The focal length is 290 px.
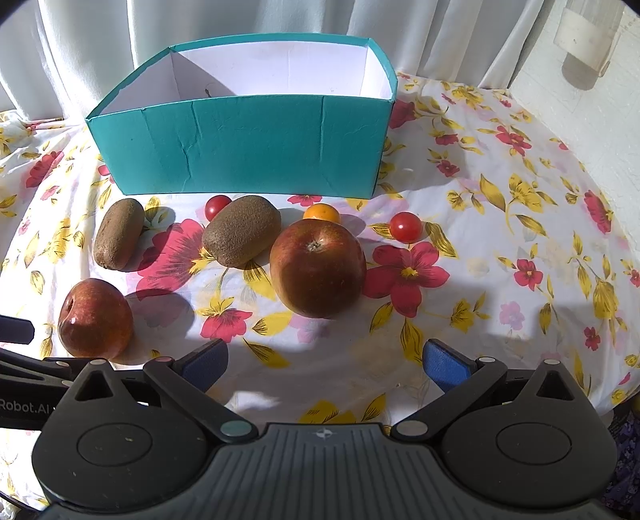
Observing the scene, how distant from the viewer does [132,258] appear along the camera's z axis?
0.793ft

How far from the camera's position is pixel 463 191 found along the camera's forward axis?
306 mm

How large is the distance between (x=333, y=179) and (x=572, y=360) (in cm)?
30.0

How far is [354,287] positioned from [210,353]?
0.111 meters

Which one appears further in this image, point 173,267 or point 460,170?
point 460,170

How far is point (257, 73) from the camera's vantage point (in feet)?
1.131

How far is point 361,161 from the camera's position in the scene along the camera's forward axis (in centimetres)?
24.6

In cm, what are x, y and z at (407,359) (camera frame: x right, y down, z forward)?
(6.3, 6.7, 21.0)

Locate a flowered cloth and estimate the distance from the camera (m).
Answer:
(499, 239), 0.276 m

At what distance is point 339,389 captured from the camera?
19.7 cm

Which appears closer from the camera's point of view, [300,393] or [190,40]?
[300,393]

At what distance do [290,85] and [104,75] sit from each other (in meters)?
0.325

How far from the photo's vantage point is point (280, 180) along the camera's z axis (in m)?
0.267

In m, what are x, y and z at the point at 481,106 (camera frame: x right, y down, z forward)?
(0.294, -0.303, 0.436)

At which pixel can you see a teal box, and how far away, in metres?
(244,147), 0.232 metres

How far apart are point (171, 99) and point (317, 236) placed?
0.350 meters

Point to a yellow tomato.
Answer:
(322, 211)

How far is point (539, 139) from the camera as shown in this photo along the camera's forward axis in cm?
40.5

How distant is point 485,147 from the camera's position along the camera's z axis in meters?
0.360

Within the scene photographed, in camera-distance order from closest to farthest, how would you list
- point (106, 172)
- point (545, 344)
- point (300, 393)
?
point (300, 393) → point (545, 344) → point (106, 172)
